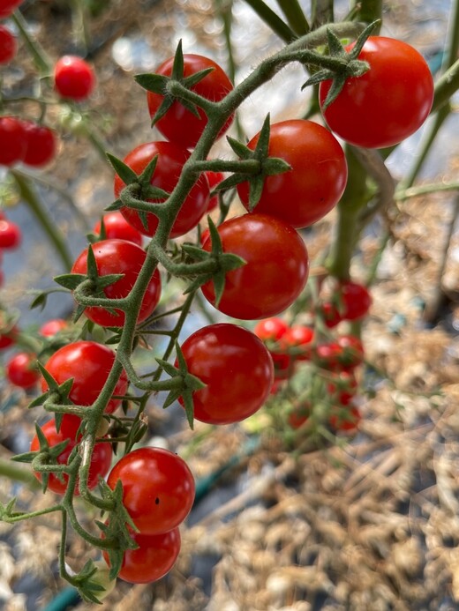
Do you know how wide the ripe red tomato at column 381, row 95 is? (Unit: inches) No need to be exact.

1 in

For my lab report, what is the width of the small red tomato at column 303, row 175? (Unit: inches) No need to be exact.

1 in

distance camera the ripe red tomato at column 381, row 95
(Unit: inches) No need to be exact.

7 in

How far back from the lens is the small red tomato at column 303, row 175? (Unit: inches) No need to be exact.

8 in

